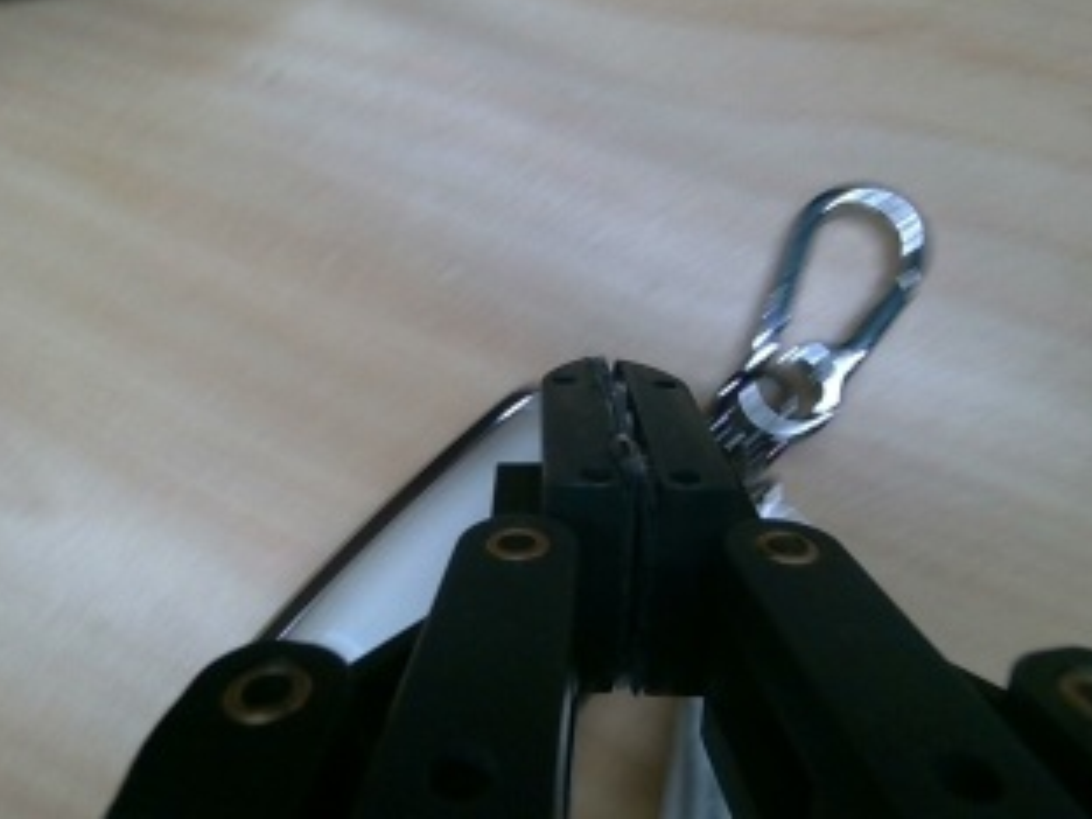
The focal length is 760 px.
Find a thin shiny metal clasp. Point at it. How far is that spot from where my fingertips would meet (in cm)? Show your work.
Where the fingertips would meet: at (604, 443), depth ≈ 11.2 cm
Thin shiny metal clasp: at (778, 393), depth ≈ 12.2 cm
Forward = object depth - fingertip depth = 12.2 - 11.2 = 1.0 cm
Right of the fingertips ≈ 2.9 cm
Down from the fingertips ≈ -0.7 cm
Straight-line distance = √(forward² + right² + down²) = √(1.0² + 2.9² + (-0.7)²) = 3.1 cm
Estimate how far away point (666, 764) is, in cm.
11.2
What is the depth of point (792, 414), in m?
0.121
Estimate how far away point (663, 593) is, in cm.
7.9
